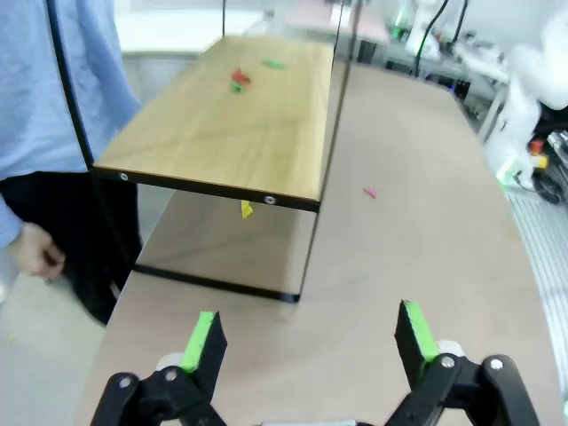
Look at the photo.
> In terms of depth, which comes first from the camera: pixel (376, 308) or pixel (518, 264)?
Pixel (376, 308), it seems.
> How far away from the viewer does pixel (43, 264) sit? Answer in inches.
Looks like 16.8in.
> is pixel (470, 109) more distant from the lens than pixel (122, 240)
Answer yes or no.
Yes
> What depth would a depth sensor at the camera report for pixel (148, 147)? Answer in inches.
About 10.2in.
> Compute the norm of the vector from pixel (43, 264) to pixel (376, 308). Answer in inches.
20.7in or so.
> So how far away from us is pixel (238, 89) in this picture? Answer in inches.
Roughly 13.5in.
> Judging from the image, how far is pixel (238, 89) from pixel (122, 240)? Answer in inches.
About 8.4in, straight-line.
> Pixel (148, 147) to pixel (470, 109), how far? Answer in inches.
Roughly 129.8in in a straight line.
